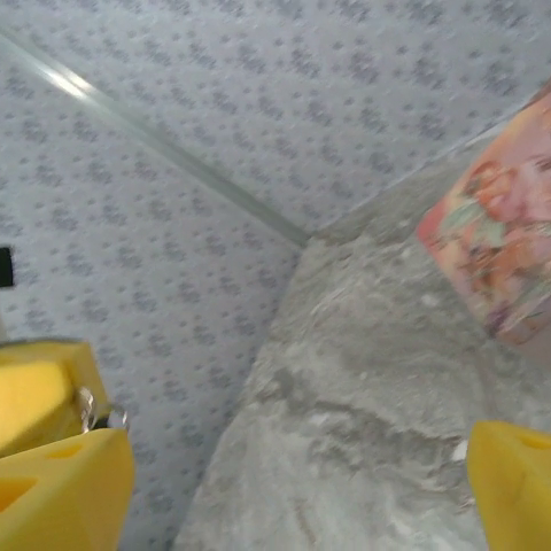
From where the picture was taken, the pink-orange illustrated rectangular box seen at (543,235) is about 0.266 m away.
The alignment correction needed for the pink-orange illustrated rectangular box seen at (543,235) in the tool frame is 0.147 m right and 0.023 m down.
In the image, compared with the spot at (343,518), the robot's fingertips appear higher.
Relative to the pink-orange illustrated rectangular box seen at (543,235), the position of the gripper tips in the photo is lower.
